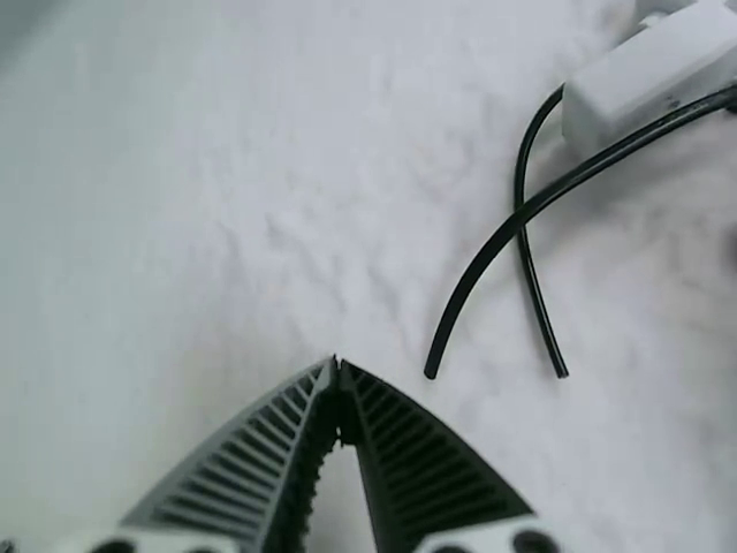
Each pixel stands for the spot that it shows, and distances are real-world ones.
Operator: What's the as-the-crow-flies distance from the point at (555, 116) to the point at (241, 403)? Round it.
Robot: It comes to 14 cm.
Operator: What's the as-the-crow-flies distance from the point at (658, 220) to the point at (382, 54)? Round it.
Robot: It comes to 11 cm.
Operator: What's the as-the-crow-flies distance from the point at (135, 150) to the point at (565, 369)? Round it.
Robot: It comes to 19 cm.
